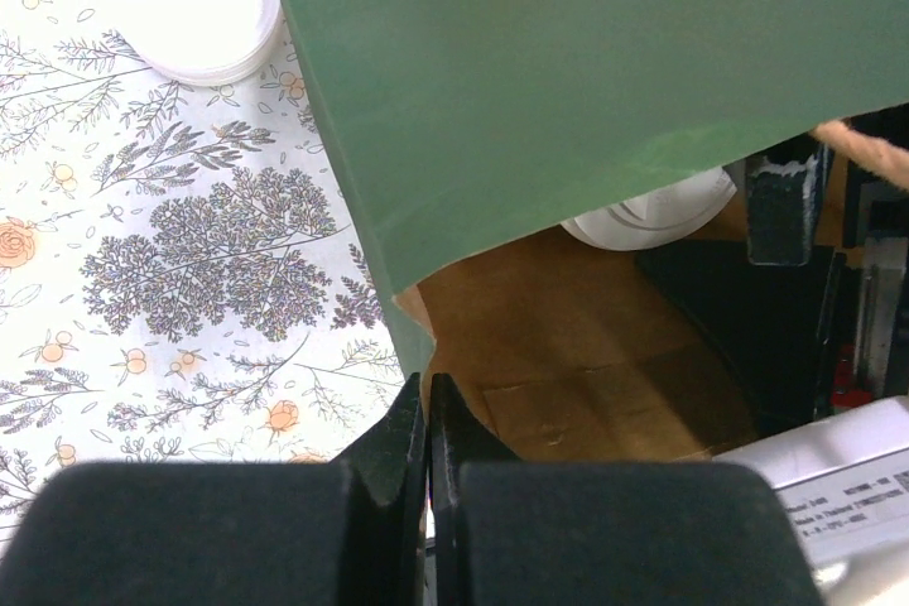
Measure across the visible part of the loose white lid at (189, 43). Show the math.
Real size ≈ 7.7 cm
Endpoints: (130, 43), (273, 43)
Size in pixels = 273 - 130 = 143 px
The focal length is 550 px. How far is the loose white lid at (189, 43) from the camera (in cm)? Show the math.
Depth = focal length × real size / size in pixels = 550 × 7.7 / 143 = 29.6 cm
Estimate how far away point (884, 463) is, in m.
0.089
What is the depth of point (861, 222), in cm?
14.2
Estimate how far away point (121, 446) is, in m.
0.328
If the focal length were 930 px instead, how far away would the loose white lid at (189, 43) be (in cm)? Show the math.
Depth = focal length × real size / size in pixels = 930 × 7.7 / 143 = 50.1 cm
